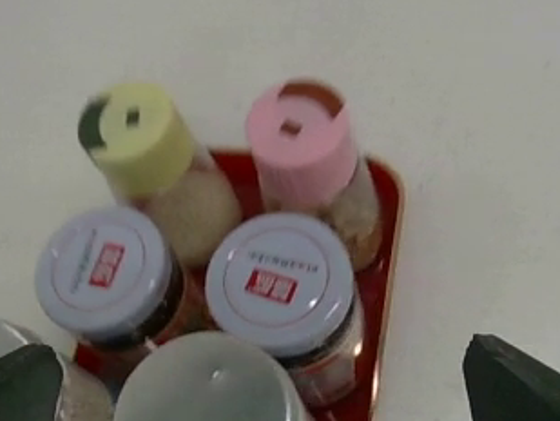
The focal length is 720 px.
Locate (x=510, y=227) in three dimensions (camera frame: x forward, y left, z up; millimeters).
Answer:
(389, -126, -10)

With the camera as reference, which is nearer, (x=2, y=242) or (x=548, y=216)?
(x=548, y=216)

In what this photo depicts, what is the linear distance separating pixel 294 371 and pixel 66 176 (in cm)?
24.2

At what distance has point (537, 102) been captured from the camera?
425 mm

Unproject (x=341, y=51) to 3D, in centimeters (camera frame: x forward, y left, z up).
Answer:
(47.5, -4.0, 10.3)

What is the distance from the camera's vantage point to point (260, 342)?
280 millimetres

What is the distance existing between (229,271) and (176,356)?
77 mm

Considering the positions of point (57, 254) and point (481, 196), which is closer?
point (57, 254)

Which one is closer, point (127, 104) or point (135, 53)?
point (127, 104)

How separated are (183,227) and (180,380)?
0.524ft

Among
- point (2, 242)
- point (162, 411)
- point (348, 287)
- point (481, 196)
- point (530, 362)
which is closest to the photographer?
point (530, 362)

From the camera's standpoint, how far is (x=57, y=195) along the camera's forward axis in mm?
463

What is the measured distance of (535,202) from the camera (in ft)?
1.29

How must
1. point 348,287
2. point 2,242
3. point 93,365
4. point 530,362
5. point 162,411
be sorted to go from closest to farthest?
point 530,362, point 162,411, point 348,287, point 93,365, point 2,242

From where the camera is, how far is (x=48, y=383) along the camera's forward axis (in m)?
0.14

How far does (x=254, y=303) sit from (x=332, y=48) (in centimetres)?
24.2

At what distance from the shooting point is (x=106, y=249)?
31.7 cm

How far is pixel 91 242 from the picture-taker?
321 mm

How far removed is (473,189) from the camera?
0.41 m

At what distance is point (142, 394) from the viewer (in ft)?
0.72

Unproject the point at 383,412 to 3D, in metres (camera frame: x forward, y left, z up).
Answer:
(0.352, -0.052, -0.102)

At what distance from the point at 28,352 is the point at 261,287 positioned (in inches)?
6.44

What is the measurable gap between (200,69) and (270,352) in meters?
0.27
